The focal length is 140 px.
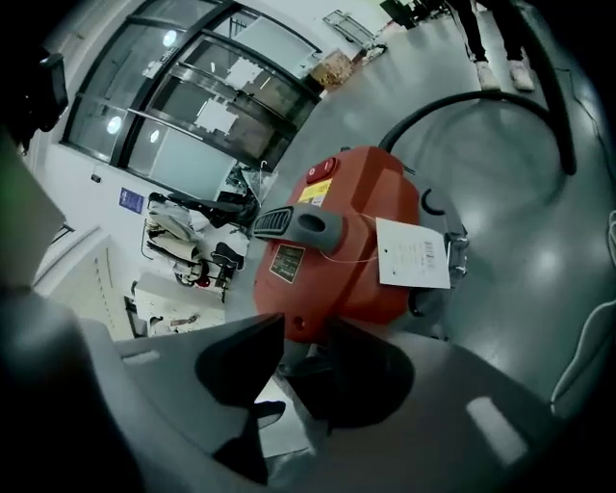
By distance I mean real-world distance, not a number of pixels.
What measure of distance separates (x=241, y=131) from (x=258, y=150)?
0.42 m

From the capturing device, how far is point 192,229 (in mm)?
1648

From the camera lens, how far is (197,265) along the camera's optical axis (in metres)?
1.93

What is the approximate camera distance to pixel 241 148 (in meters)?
1.98

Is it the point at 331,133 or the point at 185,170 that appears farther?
the point at 185,170

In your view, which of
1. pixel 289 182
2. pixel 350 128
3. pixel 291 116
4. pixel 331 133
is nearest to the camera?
pixel 350 128

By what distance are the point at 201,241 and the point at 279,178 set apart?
1.44 metres

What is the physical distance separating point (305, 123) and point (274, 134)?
0.54 meters

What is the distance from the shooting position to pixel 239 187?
237.6 cm

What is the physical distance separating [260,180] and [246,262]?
3.846 ft

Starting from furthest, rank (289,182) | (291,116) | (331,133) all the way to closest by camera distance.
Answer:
(291,116), (289,182), (331,133)

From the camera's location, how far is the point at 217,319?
7.165 feet

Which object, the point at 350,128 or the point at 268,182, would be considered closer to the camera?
the point at 350,128

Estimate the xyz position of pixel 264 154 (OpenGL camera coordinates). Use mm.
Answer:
(-690, 1469, -2166)

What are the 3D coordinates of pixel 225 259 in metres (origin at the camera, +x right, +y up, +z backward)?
(-1.081, -0.231, -1.818)

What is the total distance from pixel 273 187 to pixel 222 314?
2.35 metres

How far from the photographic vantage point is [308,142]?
5.124 feet

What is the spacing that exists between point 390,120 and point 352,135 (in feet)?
1.03

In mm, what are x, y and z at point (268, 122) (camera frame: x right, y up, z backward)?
(-604, 1933, -1918)

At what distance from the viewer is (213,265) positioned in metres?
2.31

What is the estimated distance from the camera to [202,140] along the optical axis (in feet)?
5.44

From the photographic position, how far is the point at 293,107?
1905 mm

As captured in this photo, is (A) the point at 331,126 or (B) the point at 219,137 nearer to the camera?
(A) the point at 331,126
